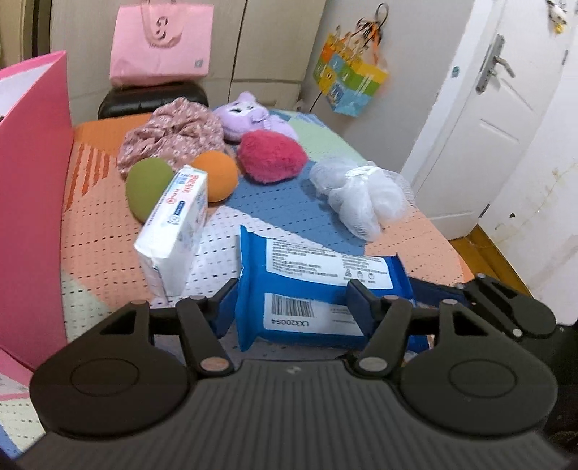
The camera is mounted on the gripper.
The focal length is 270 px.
The additional distance from the camera to the surface at x=297, y=70, beyond the surface at x=154, y=92, is 15 inches.
The camera is separated from the surface at x=223, y=110 by 11 inches.
From the camera, the surface at x=484, y=210 is more distant than the surface at x=96, y=91 by 26 inches.
